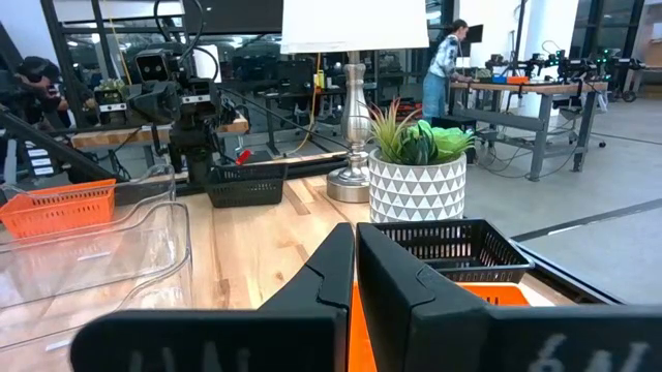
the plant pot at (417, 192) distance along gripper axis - 292 millimetres.
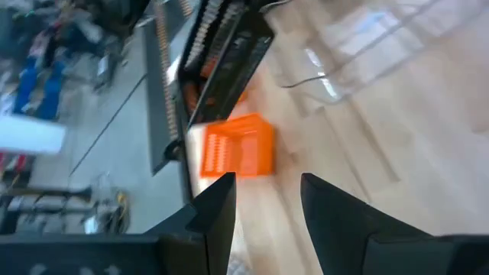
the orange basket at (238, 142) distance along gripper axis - 392 millimetres.
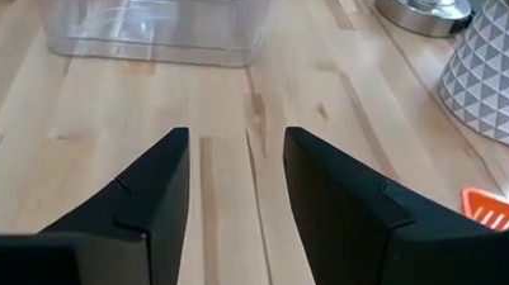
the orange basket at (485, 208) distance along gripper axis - 142 millimetres.
